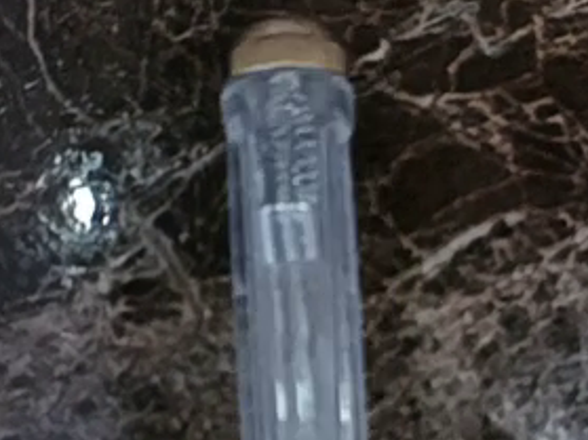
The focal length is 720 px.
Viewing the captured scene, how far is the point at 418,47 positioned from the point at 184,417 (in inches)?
2.15

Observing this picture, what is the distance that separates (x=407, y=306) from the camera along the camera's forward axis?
86 millimetres

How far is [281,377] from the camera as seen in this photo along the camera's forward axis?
0.254ft

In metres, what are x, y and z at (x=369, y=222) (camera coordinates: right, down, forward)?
(0.009, 0.000, 0.087)

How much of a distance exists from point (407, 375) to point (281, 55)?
41mm

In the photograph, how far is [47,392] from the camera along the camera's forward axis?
89 mm

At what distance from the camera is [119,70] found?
89 millimetres

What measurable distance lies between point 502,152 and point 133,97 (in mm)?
46

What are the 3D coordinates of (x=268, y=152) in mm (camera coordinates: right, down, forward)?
(-3, -7, 77)

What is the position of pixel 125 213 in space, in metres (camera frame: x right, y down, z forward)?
(-0.021, -0.001, 0.089)

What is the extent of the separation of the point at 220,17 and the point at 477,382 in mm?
55

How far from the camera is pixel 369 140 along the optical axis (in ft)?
0.285

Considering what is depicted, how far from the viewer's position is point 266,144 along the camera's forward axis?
0.077 meters

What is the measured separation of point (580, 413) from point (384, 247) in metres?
0.033

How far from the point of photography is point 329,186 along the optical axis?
7.7 cm

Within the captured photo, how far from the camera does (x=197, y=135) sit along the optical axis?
8.8cm

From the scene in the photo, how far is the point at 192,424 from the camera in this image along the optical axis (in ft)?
0.289

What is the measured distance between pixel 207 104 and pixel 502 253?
40 millimetres
